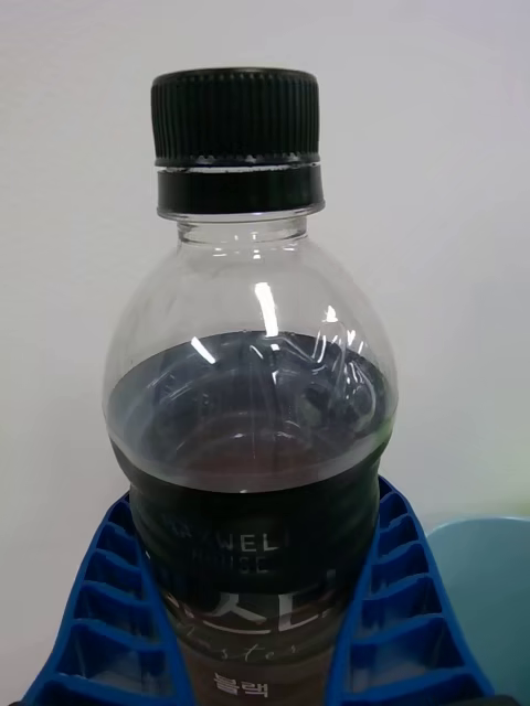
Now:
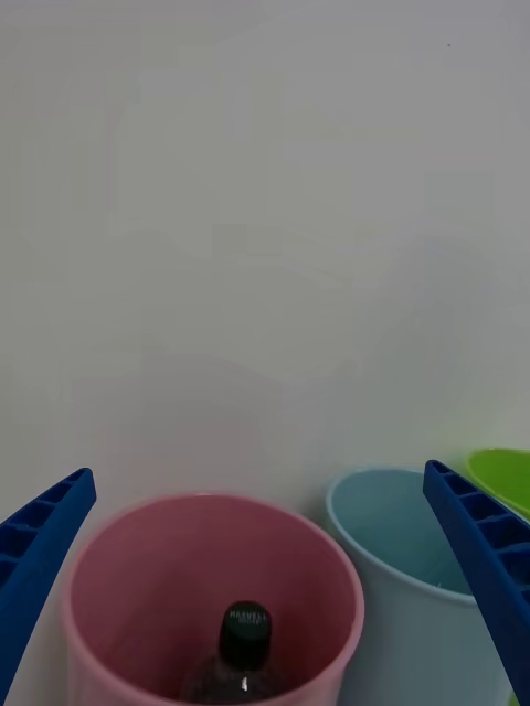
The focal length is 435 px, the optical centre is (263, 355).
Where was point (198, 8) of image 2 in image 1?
out of view
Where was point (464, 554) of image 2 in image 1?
on the gripper
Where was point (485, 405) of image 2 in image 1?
out of view
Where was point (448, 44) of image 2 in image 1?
out of view
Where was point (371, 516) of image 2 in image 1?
[459, 577]
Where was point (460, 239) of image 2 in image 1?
out of view
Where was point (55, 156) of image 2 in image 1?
out of view
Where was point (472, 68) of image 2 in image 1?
out of view
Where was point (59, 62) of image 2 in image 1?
out of view
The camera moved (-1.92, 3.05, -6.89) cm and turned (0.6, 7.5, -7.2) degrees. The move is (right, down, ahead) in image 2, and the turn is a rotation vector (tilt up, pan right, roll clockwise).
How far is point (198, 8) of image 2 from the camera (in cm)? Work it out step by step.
Same point in image 1: out of view, so can't triangulate
Depth ≈ 26.1 cm
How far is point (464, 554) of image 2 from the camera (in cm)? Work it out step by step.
Same point in image 1: it moves with the camera, so can't triangulate
Depth ≈ 11.0 cm
